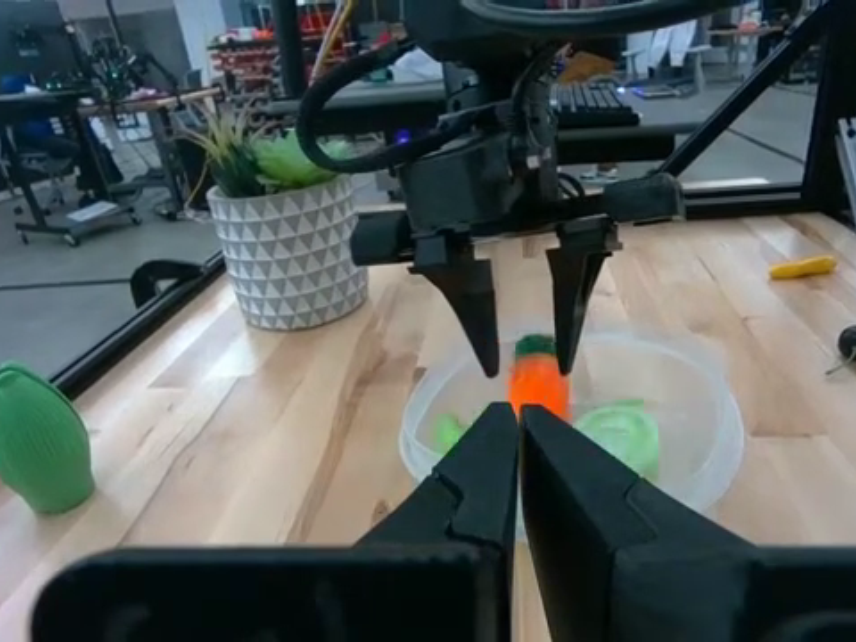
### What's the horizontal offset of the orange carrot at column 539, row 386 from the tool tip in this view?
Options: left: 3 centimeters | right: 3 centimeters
right: 3 centimeters

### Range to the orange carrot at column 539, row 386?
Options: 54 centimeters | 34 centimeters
34 centimeters

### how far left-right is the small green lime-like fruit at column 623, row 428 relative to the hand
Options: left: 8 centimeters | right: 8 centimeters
right: 8 centimeters

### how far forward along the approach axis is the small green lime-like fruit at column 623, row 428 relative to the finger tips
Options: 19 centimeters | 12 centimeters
19 centimeters

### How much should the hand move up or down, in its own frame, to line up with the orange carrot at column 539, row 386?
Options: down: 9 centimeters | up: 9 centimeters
down: 9 centimeters

